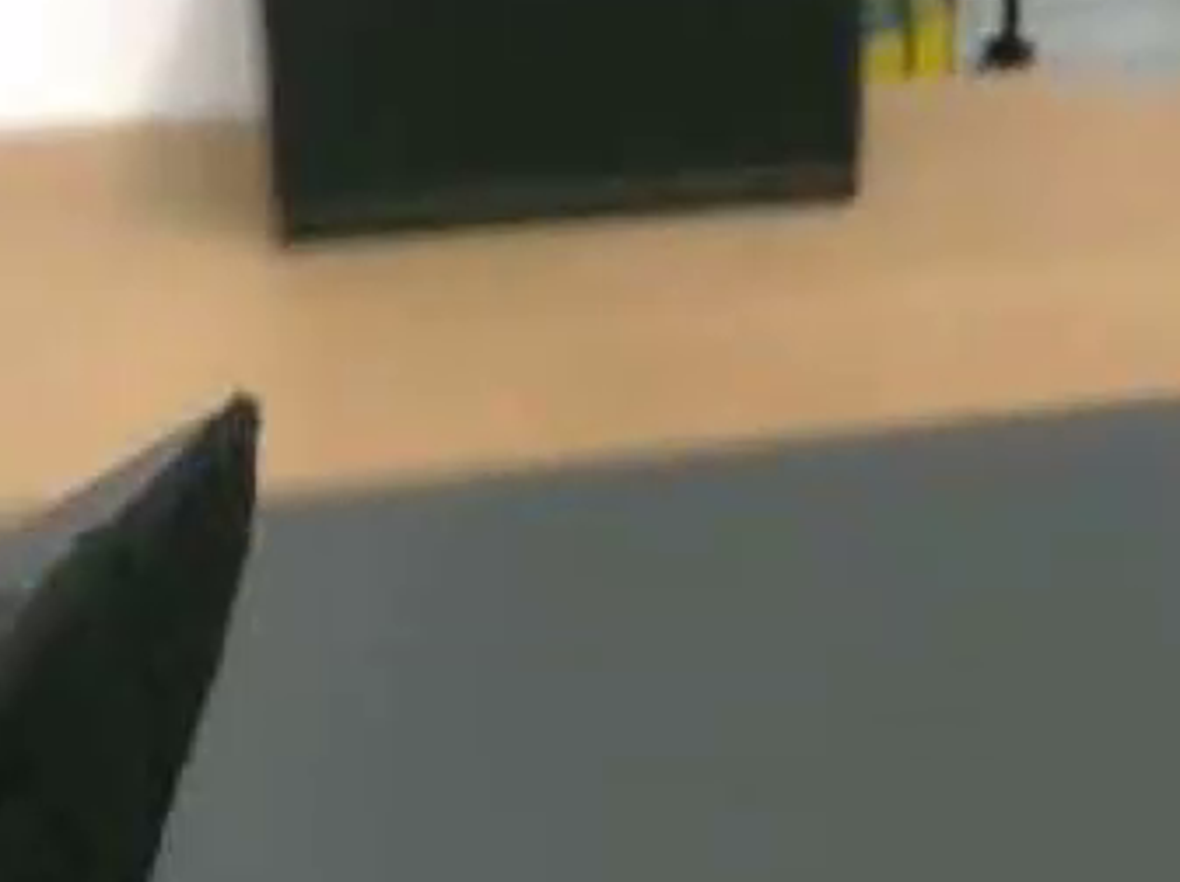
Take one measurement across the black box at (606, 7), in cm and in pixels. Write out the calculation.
Actual span ≈ 19.6 cm
Opposite edges: (268, 10), (860, 6)
Span in pixels = sqrt((860 - 268)^2 + (10 - 6)^2) = 592 px
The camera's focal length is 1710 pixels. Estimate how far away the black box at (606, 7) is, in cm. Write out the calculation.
Depth = focal length * actual span / span in pixels = 1710 * 19.6 / 592 = 56.6 cm
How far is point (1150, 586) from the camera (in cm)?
39.8
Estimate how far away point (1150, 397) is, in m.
0.473
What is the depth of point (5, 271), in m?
0.561
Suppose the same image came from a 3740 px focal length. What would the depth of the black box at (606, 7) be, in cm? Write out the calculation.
Depth = focal length * actual span / span in pixels = 3740 * 19.6 / 592 = 123.8 cm
